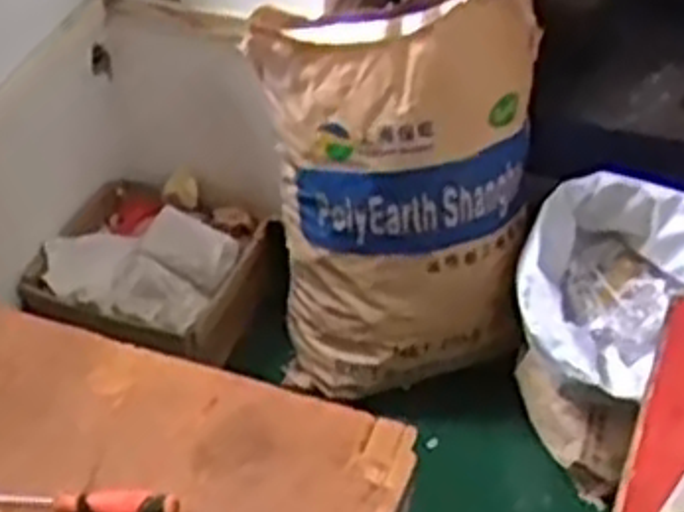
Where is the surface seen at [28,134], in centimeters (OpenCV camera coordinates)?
(-51.1, -19.7, 195.1)

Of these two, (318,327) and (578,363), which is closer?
(578,363)

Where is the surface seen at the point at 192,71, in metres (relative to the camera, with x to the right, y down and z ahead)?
(-0.243, -0.298, 1.947)

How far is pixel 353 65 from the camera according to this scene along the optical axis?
1605 mm

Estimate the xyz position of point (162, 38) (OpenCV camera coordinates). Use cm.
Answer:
(-28.4, -34.3, 190.2)

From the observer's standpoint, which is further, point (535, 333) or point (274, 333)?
point (274, 333)

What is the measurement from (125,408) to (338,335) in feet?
2.49

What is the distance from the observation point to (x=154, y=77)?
76.98 inches

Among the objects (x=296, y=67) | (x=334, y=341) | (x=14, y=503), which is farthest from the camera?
(x=334, y=341)

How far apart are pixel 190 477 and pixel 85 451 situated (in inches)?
3.93

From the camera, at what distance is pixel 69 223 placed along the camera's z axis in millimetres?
2036

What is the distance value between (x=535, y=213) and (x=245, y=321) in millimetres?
484

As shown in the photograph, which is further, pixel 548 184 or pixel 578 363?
pixel 548 184

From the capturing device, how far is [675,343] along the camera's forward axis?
1098mm

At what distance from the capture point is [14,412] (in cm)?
108.7

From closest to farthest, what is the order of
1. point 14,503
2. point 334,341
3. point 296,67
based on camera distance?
point 14,503, point 296,67, point 334,341

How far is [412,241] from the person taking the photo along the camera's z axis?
5.609ft

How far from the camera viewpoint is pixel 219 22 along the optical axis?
6.074 feet

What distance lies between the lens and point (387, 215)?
1690mm

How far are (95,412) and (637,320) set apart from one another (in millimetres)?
943

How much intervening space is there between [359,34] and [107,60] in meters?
0.52

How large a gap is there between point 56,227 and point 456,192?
742 millimetres

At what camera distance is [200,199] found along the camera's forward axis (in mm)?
2019
